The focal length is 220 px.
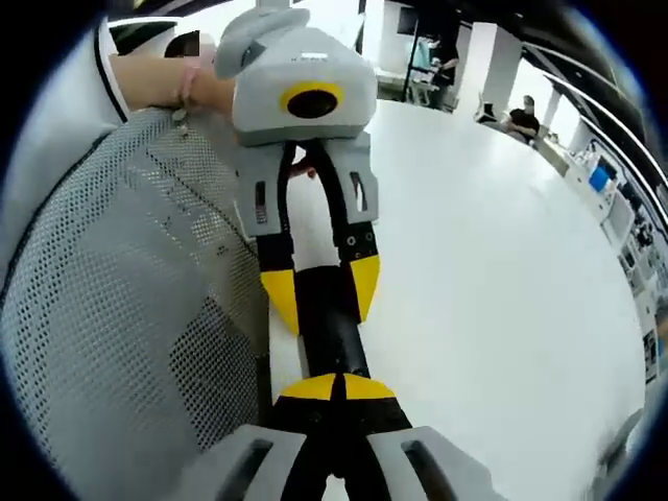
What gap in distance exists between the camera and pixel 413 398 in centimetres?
13.0

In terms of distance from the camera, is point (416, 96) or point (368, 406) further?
point (416, 96)

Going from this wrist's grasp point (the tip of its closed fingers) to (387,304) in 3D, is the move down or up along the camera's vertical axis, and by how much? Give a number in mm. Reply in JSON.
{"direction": "up", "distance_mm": 25}

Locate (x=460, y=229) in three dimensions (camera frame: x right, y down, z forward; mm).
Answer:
(149, -44, 230)

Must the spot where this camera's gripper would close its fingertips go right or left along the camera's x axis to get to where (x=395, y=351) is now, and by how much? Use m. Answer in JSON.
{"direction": "right", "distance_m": 0.033}

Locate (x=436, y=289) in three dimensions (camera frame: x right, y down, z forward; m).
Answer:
(0.090, 0.021, 0.182)

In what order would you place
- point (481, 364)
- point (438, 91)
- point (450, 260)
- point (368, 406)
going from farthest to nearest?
point (438, 91), point (450, 260), point (481, 364), point (368, 406)

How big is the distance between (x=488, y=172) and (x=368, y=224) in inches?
15.11

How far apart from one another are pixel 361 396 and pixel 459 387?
0.108 metres

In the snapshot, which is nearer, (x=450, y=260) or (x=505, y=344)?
(x=505, y=344)

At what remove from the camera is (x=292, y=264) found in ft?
0.476

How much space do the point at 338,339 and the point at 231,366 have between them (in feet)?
0.293

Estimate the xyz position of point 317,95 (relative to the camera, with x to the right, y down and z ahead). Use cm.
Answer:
(-0.7, -7.1, 7.1)

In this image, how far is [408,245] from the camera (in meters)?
0.209

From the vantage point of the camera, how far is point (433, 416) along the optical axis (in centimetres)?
12.0

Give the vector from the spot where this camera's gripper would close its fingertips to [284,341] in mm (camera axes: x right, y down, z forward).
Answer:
(-48, -1, 22)

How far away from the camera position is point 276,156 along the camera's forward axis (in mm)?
120

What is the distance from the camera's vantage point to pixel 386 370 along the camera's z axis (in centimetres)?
14.2

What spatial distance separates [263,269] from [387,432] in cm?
11.8

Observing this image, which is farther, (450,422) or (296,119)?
(450,422)

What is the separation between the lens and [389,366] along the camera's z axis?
0.143 m

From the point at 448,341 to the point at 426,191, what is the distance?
199 mm

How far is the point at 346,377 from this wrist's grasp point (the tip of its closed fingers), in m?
0.027

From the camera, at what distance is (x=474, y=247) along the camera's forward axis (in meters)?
0.214

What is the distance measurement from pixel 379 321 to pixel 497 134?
0.982 m

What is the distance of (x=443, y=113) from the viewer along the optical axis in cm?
60.6

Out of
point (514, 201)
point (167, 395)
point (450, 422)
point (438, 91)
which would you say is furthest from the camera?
point (438, 91)
